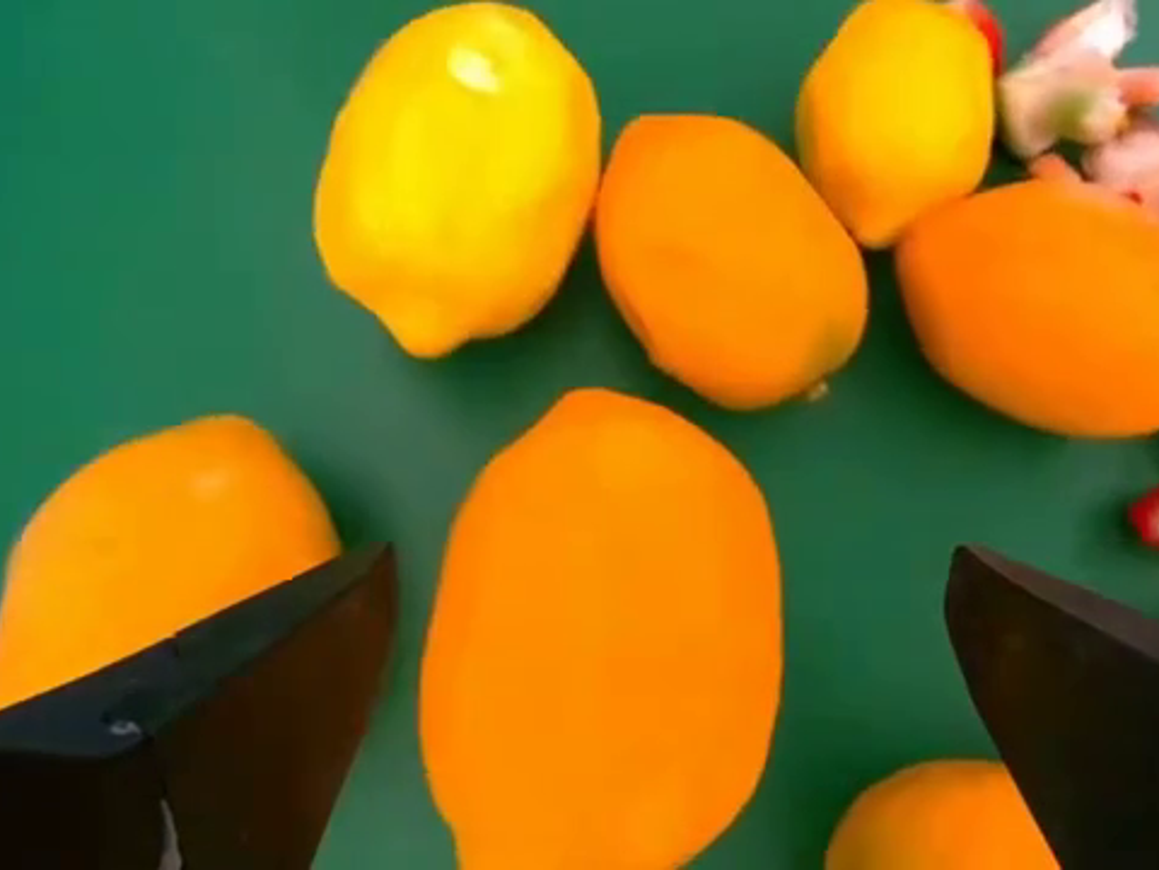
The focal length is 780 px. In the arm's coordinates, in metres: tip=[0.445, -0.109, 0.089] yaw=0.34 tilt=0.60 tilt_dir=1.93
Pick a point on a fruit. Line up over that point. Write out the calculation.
Fruit: pixel (604, 651)
Where the gripper would land: (668, 591)
Error right in the picture ≈ -0.012 m
Error up in the picture ≈ -0.011 m
Picture right, in the arm's axes = (cos(yaw), sin(yaw)) = (cos(0.34), sin(0.34)) = (0.943, 0.333)
Picture up, in the arm's axes = (-sin(yaw), cos(yaw)) = (-0.333, 0.943)
Move = error right × picture right + error up × picture up = -0.012 × (0.943, 0.333) + (-0.011) × (-0.333, 0.943) = (-0.008, -0.014) m
New position = tip + move = (0.445, -0.109) + (-0.008, -0.014) = (0.437, -0.123) m
Distance to move = √((-0.008)² + (-0.014)²) = 0.016 m
Lined up before moving (within 0.02 m)? 0.016 < 0.02, so yes
